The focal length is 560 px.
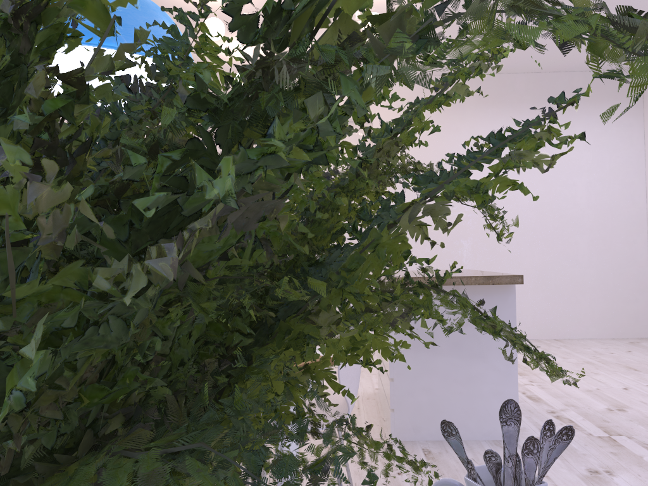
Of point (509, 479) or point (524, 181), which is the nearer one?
point (509, 479)

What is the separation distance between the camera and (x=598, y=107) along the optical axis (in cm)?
615

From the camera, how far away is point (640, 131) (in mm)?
6128

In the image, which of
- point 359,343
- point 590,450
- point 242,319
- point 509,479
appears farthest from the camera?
point 590,450

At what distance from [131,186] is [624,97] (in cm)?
699

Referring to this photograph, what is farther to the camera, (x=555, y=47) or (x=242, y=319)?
(x=555, y=47)

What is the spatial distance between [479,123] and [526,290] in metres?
1.90

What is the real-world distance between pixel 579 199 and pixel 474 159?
653 cm

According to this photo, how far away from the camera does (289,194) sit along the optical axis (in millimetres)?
209

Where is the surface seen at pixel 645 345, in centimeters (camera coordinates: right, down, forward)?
(322, 102, 562)

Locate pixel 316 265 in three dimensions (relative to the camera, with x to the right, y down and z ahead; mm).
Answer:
(-3, 9, 215)

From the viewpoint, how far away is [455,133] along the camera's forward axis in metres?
6.19

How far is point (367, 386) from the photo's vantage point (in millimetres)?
4091

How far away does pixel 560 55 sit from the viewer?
5.66m

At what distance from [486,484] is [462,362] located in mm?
2430

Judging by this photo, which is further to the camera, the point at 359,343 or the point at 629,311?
the point at 629,311

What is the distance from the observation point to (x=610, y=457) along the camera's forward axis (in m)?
2.59

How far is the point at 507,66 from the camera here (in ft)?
19.5

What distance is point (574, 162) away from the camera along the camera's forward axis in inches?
242

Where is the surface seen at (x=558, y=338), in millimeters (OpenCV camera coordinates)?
(2549, 1042, 6102)

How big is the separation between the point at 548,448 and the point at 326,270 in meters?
0.40

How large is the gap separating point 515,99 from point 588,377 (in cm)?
324

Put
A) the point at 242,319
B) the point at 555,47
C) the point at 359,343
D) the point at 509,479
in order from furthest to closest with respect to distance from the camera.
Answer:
the point at 555,47, the point at 509,479, the point at 359,343, the point at 242,319
